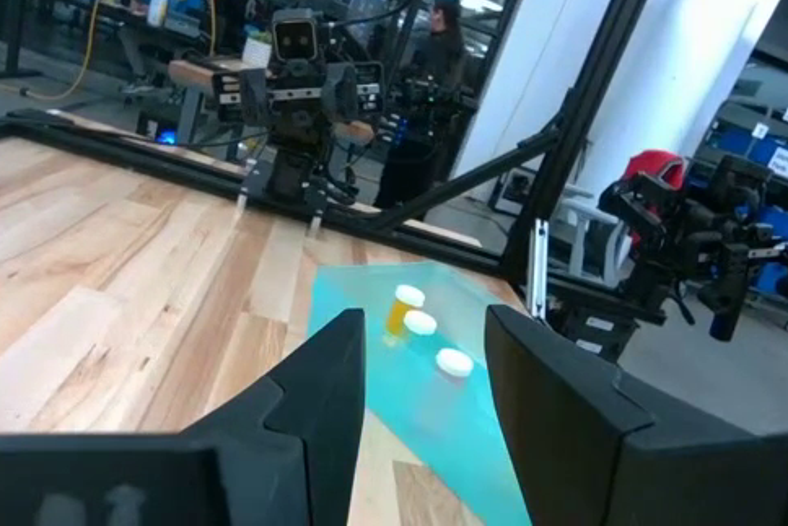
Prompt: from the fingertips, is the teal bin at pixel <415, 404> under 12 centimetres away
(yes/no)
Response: no

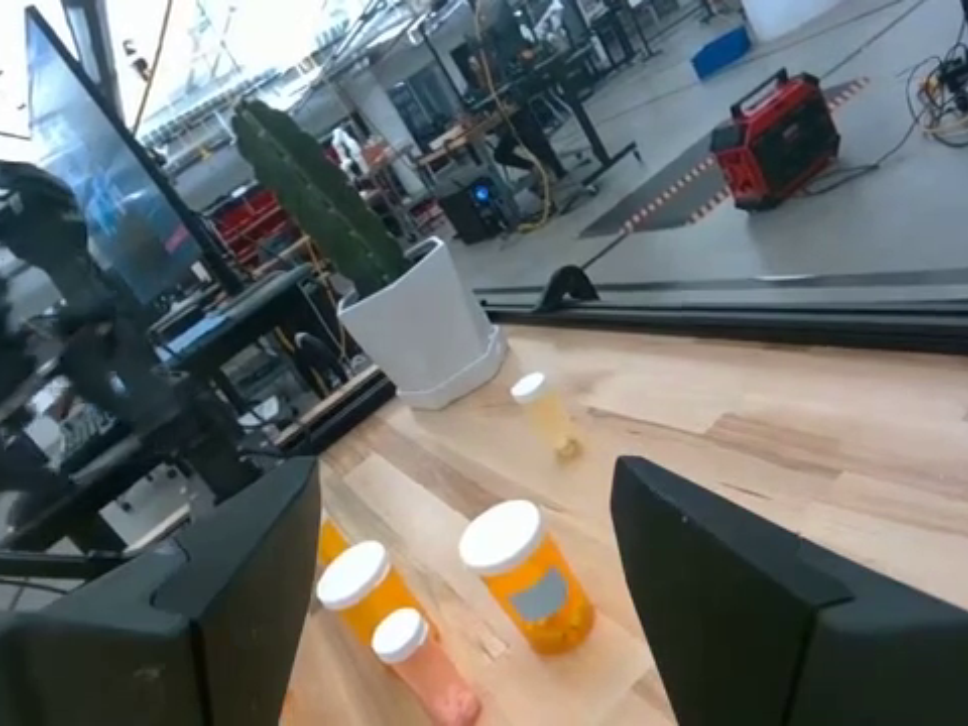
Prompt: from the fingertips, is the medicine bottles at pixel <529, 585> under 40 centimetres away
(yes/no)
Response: yes

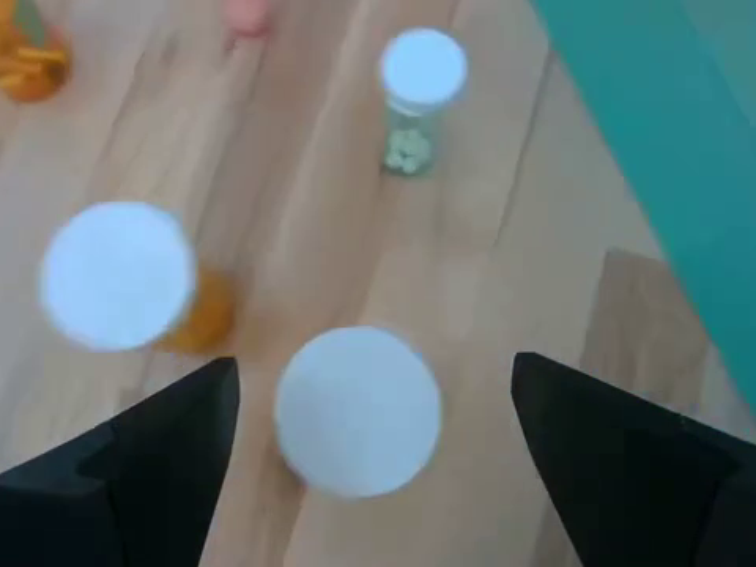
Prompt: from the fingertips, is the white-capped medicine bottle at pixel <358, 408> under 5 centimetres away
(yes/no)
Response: yes

